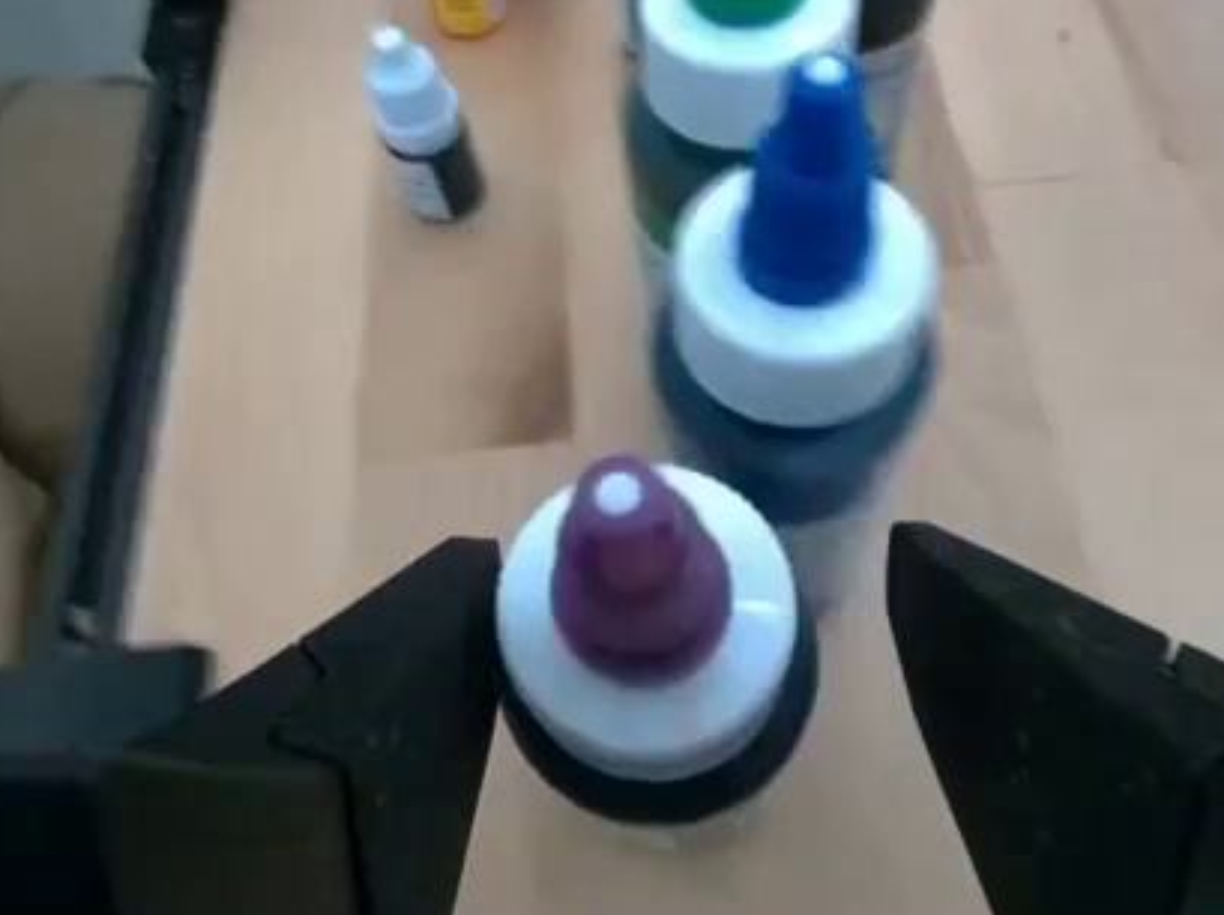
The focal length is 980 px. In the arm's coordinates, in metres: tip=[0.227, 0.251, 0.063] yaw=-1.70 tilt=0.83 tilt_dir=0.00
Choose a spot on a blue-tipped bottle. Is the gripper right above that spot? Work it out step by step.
Blue-tipped bottle: pixel (803, 273)
Going straight down, the gripper lands at: (700, 560)
Error right in the picture ≈ 0.012 m
Error up in the picture ≈ 0.022 m
Picture right, in the arm's axes = (cos(yaw), sin(yaw)) = (cos(-1.70), sin(-1.70)) = (-0.129, -0.992)
Picture up, in the arm's axes = (-sin(yaw), cos(yaw)) = (0.992, -0.129)
Move = error right × picture right + error up × picture up = 0.012 × (-0.129, -0.992) + 0.022 × (0.992, -0.129) = (0.020, -0.015) m
Goal = tip + move = (0.227, 0.251) + (0.020, -0.015) = (0.247, 0.236) m
Distance to move = √(0.020² + (-0.015)²) = 0.025 m
Lined up (within 0.02 m)? 0.025 ≥ 0.02, so no
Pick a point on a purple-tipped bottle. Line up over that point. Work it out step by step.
Purple-tipped bottle: pixel (650, 626)
Going straight down, the gripper lands at: (700, 560)
Error right in the picture ≈ -0.003 m
Error up in the picture ≈ -0.014 m
Picture right, in the arm's axes = (cos(yaw), sin(yaw)) = (cos(-1.70), sin(-1.70)) = (-0.129, -0.992)
Picture up, in the arm's axes = (-sin(yaw), cos(yaw)) = (0.992, -0.129)
Move = error right × picture right + error up × picture up = -0.003 × (-0.129, -0.992) + (-0.014) × (0.992, -0.129) = (-0.014, 0.005) m
Goal = tip + move = (0.227, 0.251) + (-0.014, 0.005) = (0.213, 0.256) m
Distance to move = √((-0.014)² + 0.005²) = 0.015 m
Lined up to begin with (within 0.02 m)? 0.015 < 0.02, so yes
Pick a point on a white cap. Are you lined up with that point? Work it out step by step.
White cap: pixel (411, 94)
Going straight down, the gripper lands at: (700, 560)
Error right in the picture ≈ -0.057 m
Error up in the picture ≈ 0.111 m
Picture right, in the arm's axes = (cos(yaw), sin(yaw)) = (cos(-1.70), sin(-1.70)) = (-0.129, -0.992)
Picture up, in the arm's axes = (-sin(yaw), cos(yaw)) = (0.992, -0.129)
Move = error right × picture right + error up × picture up = -0.057 × (-0.129, -0.992) + 0.111 × (0.992, -0.129) = (0.117, 0.042) m
Goal = tip + move = (0.227, 0.251) + (0.117, 0.042) = (0.344, 0.293) m
Distance to move = √(0.117² + 0.042²) = 0.124 m
Lined up (within 0.02 m)? 0.124 ≥ 0.02, so no
